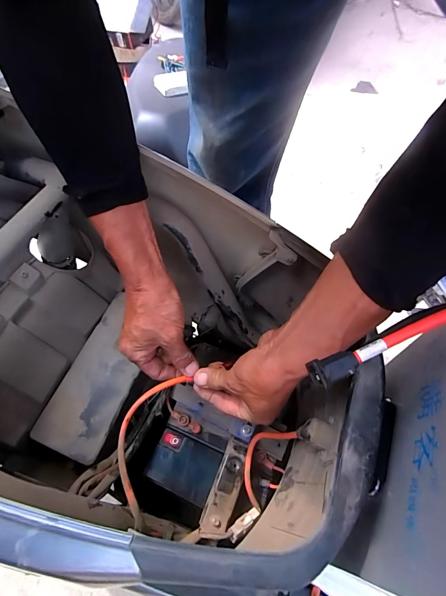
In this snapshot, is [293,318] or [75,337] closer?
[293,318]

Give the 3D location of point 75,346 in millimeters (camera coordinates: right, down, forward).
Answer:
(-209, 69, 468)

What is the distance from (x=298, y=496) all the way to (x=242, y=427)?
13.1cm

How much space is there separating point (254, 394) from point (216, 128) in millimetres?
444

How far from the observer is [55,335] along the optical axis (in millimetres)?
450

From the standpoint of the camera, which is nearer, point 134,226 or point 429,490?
point 429,490

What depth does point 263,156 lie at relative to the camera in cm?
58.6

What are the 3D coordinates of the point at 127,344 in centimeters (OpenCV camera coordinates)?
(-10.4, 5.1, 36.2)

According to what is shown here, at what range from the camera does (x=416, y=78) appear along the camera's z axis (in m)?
1.776

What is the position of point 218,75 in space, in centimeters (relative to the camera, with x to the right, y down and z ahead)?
(-0.6, -32.6, 49.2)

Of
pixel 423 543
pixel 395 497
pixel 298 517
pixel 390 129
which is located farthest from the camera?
pixel 390 129

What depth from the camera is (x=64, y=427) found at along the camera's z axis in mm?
423

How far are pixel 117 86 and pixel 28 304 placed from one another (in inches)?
11.19

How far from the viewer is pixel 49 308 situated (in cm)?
44.7

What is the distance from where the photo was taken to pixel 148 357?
0.377 m

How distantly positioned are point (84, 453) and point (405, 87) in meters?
2.205

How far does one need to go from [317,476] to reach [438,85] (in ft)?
6.984

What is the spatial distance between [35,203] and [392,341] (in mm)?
399

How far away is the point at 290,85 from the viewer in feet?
1.572

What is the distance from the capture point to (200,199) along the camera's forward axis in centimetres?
40.1

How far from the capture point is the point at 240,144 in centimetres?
56.4

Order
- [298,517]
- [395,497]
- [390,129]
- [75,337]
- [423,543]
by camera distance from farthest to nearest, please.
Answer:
[390,129] > [75,337] > [298,517] > [395,497] > [423,543]

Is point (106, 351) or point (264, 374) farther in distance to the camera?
point (106, 351)
